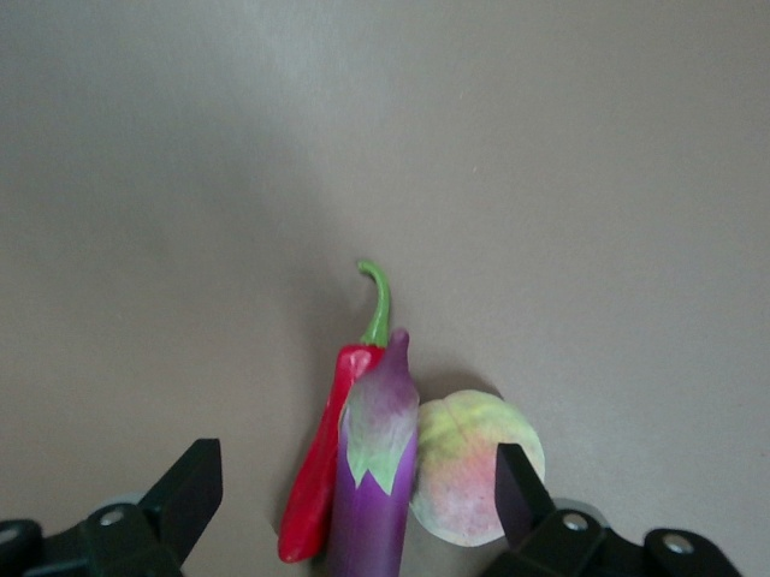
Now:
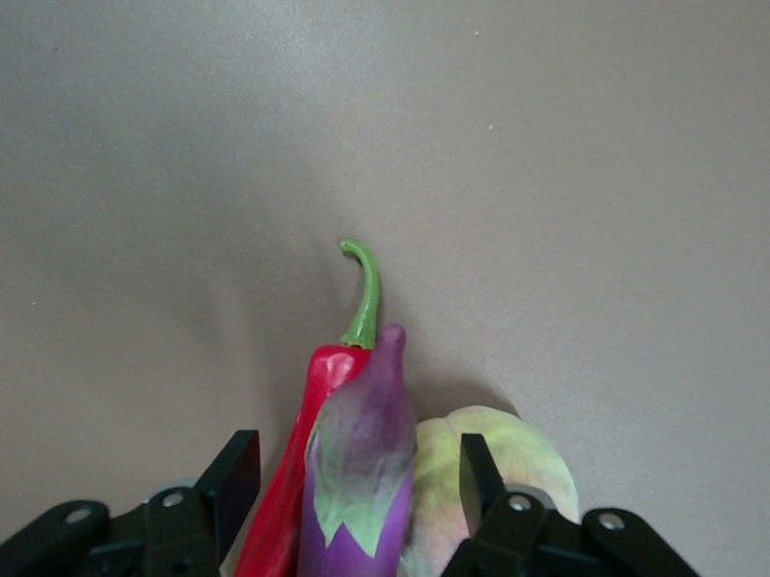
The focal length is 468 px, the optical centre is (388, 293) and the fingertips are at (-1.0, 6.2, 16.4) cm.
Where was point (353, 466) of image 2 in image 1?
[374, 428]
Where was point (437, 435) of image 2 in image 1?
[436, 412]
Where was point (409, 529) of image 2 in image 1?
[415, 479]
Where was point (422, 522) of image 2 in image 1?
[425, 473]
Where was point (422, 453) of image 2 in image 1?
[425, 425]
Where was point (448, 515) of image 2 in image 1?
[444, 467]
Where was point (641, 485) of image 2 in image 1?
[602, 451]
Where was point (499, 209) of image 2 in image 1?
[483, 234]
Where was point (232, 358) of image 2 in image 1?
[274, 354]
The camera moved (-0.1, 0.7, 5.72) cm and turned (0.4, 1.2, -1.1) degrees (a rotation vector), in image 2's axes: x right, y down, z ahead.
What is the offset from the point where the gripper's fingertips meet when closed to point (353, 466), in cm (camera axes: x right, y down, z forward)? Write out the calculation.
In image 1: (374, 428)
Lens distortion: small
With the camera's turn undone = (374, 428) rotated by (-0.4, -1.2, 1.1) degrees = (362, 431)
Parallax in y = 431 - 466 = -35 px
Pixels from centre = 431 - 293 = 138 px
Depth = (focal length · move down - pixels from centre · move ahead) / parallax = (468 · 0.7 - 138 · 5.72) / (-35) = (327.6 - 789.36) / (-35) = -461.76 / (-35) = 13.2 cm
Right of the camera = (x - centre x) · depth / focal length = (353 - 388) · 13.2 / 468 = -1.0 cm
Down from the camera = (y - centre y) · depth / focal length = (466 - 293) · 13.2 / 468 = 4.9 cm
Offset = (right, down, depth) - fingertips = (-1.0, 4.9, 13.2) - (-1.0, 6.2, 16.4) = (0.0, -1.3, -3.2) cm
Would the fingertips close on that exact spot? maybe
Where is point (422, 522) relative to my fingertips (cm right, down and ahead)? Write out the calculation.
In image 1: (425, 473)
Lens distortion: small
With the camera's turn undone = (425, 473) rotated by (-0.4, -1.2, 1.1) degrees = (412, 477)
Parallax in y = 477 - 522 = -45 px
Pixels from centre = 477 - 293 = 184 px
Depth = (focal length · move down - pixels from centre · move ahead) / parallax = (468 · 0.7 - 184 · 5.72) / (-45) = (327.6 - 1052.48) / (-45) = -724.88 / (-45) = 16.1 cm
Right of the camera = (x - centre x) · depth / focal length = (422 - 388) · 16.1 / 468 = 1.2 cm
Down from the camera = (y - centre y) · depth / focal length = (522 - 293) · 16.1 / 468 = 7.9 cm
Offset = (right, down, depth) - fingertips = (1.2, 7.9, 16.1) - (-1.0, 6.2, 16.4) = (2.2, 1.7, -0.3) cm
Would the fingertips close on that exact spot? maybe
